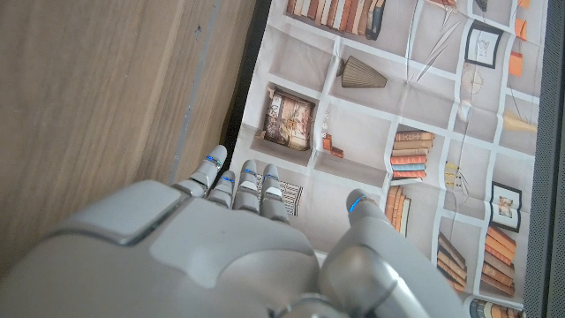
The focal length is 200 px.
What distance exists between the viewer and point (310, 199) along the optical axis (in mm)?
462

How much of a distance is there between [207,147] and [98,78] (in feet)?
0.834

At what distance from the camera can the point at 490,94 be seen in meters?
0.542

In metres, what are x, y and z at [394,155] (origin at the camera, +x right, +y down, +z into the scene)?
(0.303, -0.019, 0.513)

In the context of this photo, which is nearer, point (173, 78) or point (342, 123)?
point (173, 78)

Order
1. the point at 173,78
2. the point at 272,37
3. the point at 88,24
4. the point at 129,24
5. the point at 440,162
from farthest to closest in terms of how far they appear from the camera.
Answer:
the point at 440,162, the point at 272,37, the point at 173,78, the point at 129,24, the point at 88,24

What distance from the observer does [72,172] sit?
0.389 ft

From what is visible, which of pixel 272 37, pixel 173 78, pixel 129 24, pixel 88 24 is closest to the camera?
pixel 88 24

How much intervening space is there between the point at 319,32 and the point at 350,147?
0.283 meters

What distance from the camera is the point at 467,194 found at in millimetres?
518

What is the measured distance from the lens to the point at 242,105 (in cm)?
48.9

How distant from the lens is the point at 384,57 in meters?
0.514

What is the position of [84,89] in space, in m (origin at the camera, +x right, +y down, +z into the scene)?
(-0.113, -0.040, 0.114)

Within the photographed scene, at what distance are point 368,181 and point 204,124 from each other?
0.396m

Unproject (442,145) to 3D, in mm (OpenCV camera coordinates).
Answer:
(439, -46, 524)

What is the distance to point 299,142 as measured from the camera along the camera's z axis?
0.465 metres

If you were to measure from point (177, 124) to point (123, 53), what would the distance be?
0.104m

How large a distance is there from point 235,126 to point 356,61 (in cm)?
34.6

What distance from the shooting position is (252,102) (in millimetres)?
465

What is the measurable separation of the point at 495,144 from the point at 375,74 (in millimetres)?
381

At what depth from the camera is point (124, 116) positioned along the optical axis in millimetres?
150

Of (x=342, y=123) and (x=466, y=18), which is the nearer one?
(x=342, y=123)

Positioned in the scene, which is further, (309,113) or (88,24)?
(309,113)
